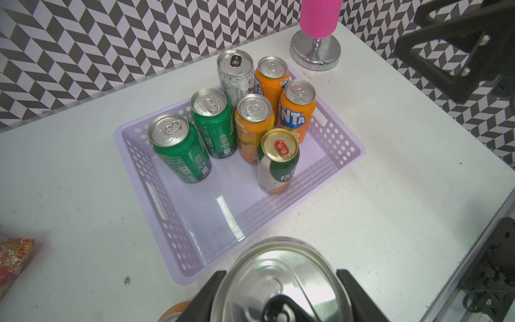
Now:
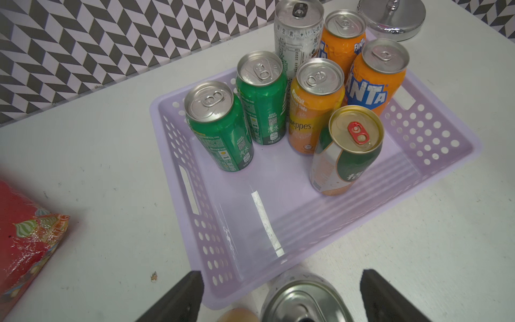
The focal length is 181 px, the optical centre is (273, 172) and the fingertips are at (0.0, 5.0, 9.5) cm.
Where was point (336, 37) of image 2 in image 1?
[266, 77]
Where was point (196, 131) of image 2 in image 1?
[159, 153]
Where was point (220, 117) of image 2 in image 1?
[179, 142]
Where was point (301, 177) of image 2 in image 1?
[253, 181]
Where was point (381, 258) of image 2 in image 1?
[313, 235]
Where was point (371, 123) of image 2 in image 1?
[290, 140]
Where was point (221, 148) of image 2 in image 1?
[182, 165]
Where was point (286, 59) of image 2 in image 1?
[229, 94]
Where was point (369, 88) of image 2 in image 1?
[292, 114]
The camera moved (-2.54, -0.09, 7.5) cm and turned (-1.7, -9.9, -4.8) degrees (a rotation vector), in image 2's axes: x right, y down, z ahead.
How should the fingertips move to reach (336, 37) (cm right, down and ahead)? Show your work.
Match in image 1: (266, 77)
Lens distortion: small
With the camera's turn undone = (266, 77) rotated by (1.7, 9.9, 4.8) degrees = (306, 70)
Shift in y = 70 - 37 = 33 px
Pixels from centre = 70 - 172 = -102 px
Depth = (focal length × move down - pixels from centre × move ahead) / shift = (181 × (-0.09) - (-102) × 7.5) / 33 = (-16.29 - (-765)) / 33 = 748.71 / 33 = 22.7 cm
Right of the camera ≈ 7.9 cm
Down from the camera ≈ -16.0 cm
From the fingertips = (right, down, depth) - fingertips = (7.9, -16.0, 22.7) - (0.0, 5.0, 9.5) = (7.9, -21.0, 13.2) cm
Between the fingers? no
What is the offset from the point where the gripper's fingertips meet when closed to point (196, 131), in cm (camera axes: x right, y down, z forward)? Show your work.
Match in image 1: (159, 153)
Lens distortion: small, but non-square pixels can throw off triangulation
Estimated depth ≈ 20.4 cm
Right of the camera ≈ -8.7 cm
Down from the camera ≈ -4.3 cm
From the fingertips = (right, down, depth) - fingertips = (-8.7, -4.3, 20.4) - (0.0, 5.0, 9.5) = (-8.7, -9.3, 10.9) cm
Between the fingers? no
